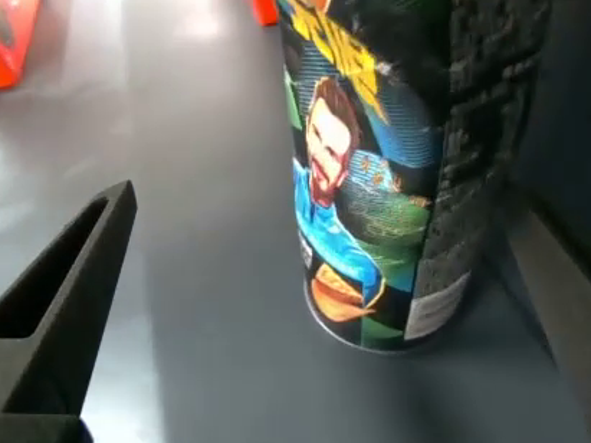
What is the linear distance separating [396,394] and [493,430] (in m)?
0.035

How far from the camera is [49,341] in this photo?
7.6 cm

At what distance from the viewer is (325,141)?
0.111 meters

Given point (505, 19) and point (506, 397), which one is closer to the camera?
point (505, 19)

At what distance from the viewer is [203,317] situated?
0.207 meters

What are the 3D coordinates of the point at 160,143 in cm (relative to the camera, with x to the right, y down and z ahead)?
(-8.4, -4.9, 28.8)

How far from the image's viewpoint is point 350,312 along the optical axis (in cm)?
16.1

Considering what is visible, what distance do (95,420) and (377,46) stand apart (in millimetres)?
176

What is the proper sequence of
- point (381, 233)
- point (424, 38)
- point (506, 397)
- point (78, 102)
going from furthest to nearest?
point (78, 102) > point (506, 397) > point (381, 233) > point (424, 38)

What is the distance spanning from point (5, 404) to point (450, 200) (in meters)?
0.096

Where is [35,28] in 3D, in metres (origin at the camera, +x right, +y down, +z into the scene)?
(-0.242, -0.180, 0.423)

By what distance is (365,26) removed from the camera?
0.081m

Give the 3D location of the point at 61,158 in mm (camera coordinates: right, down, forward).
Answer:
(-149, -40, 293)

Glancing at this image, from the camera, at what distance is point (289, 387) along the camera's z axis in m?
0.183

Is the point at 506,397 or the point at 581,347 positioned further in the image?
the point at 506,397

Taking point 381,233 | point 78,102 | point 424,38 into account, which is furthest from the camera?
point 78,102

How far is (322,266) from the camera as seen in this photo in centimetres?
15.4

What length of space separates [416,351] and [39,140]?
0.272m

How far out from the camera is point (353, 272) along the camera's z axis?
0.142m

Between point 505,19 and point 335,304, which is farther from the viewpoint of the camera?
point 335,304

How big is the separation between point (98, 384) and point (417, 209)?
0.153 meters

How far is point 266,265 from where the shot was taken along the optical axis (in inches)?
8.69

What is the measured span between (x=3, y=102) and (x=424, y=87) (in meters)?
0.360
